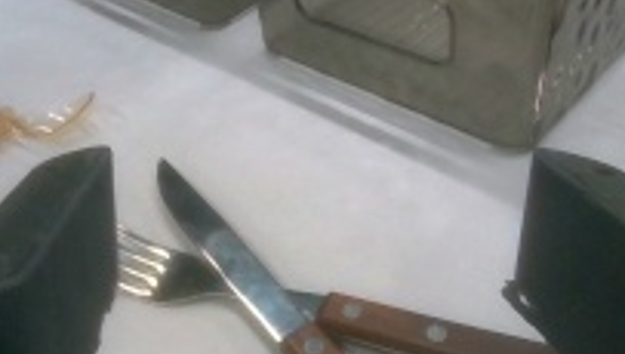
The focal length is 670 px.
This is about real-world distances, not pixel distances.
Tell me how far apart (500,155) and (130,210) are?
0.500 feet

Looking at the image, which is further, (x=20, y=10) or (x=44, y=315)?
(x=20, y=10)

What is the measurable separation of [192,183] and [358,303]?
0.325 ft

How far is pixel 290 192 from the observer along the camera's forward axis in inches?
10.71

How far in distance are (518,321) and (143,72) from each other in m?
0.225

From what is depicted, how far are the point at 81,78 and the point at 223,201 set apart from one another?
0.134 m

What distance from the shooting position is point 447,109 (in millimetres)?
283

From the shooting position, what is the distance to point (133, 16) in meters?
0.394

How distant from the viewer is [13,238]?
0.231 ft

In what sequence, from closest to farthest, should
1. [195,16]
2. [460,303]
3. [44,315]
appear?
[44,315] → [460,303] → [195,16]

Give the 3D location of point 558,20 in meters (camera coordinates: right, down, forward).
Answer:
(0.085, -0.055, 0.237)

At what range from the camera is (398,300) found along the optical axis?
230 millimetres

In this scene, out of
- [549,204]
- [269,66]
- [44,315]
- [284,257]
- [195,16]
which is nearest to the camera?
[44,315]

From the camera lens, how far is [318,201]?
0.267 meters

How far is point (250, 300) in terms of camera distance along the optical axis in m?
0.226

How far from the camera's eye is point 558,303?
0.098 meters

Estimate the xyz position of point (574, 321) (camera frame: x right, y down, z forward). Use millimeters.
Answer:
(35, 19, 94)

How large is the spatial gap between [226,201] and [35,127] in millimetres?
119

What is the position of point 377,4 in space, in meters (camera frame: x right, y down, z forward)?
(0.028, -0.076, 0.295)

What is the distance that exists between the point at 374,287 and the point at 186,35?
0.204 metres

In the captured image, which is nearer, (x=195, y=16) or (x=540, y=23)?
(x=540, y=23)

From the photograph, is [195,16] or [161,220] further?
[195,16]

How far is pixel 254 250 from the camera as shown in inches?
9.88
